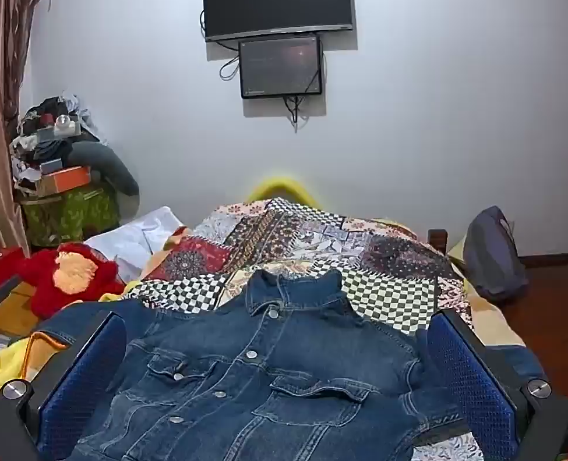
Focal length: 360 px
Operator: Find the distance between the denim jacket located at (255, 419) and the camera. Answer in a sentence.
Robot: From the viewpoint of this photo, the denim jacket located at (255, 419) is 37 cm away.
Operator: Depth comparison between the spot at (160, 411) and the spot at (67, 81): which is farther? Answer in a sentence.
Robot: From the camera's viewpoint, the farther of the spot at (160, 411) and the spot at (67, 81) is the spot at (67, 81).
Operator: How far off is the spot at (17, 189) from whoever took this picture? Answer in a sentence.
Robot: From where the picture was taken, the spot at (17, 189) is about 161 cm away.
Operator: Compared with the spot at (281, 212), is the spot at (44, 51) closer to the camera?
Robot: no
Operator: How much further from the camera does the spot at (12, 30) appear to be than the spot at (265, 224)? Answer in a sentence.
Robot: The spot at (12, 30) is more remote from the camera than the spot at (265, 224) by 49 cm.
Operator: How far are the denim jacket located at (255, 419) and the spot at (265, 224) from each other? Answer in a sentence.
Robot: The direct distance between the denim jacket located at (255, 419) and the spot at (265, 224) works out to 72 cm.
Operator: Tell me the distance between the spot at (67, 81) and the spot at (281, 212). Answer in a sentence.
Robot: The Euclidean distance from the spot at (67, 81) to the spot at (281, 212) measures 183 cm.
